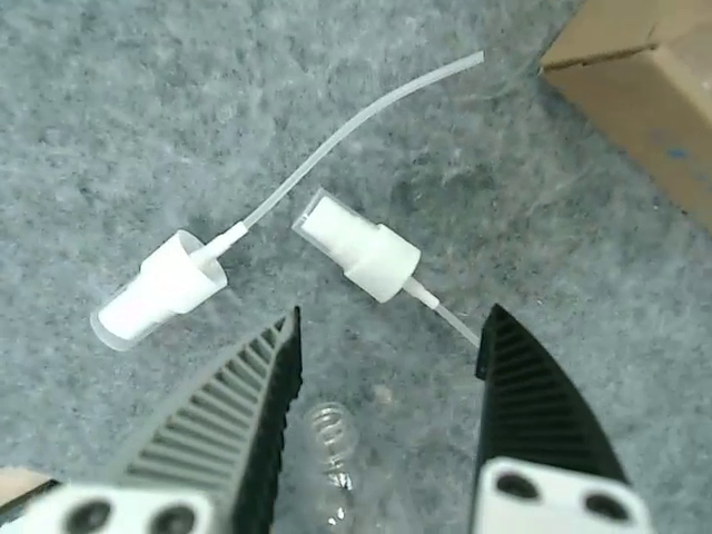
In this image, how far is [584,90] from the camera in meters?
0.160

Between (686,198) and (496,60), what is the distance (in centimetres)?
8.3

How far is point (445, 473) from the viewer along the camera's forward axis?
213mm

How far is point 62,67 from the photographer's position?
0.515 feet

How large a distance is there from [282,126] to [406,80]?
44 mm

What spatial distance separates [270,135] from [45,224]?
0.081 m

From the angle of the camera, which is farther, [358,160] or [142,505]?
[358,160]

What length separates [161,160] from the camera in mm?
167

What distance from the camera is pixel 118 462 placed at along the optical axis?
8.2cm

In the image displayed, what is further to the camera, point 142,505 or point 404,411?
point 404,411

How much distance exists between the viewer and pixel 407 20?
0.528 ft

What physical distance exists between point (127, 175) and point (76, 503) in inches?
4.80

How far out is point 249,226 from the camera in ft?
0.573

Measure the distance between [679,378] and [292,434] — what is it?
160mm

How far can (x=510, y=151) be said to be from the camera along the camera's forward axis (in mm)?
175

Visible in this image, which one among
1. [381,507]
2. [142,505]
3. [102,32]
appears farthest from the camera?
[381,507]

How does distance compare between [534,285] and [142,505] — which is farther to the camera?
[534,285]

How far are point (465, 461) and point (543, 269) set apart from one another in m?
0.087

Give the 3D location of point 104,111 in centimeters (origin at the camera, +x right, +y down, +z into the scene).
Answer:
(-8.0, -5.1, 16.2)

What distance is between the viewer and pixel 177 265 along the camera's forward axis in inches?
5.76

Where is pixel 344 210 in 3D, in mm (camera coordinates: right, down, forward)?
(-3, -19, 157)

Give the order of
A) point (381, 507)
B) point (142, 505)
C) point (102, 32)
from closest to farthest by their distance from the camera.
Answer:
point (142, 505) < point (102, 32) < point (381, 507)

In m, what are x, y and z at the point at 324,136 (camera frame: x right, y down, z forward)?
(-0.010, -0.045, 0.169)
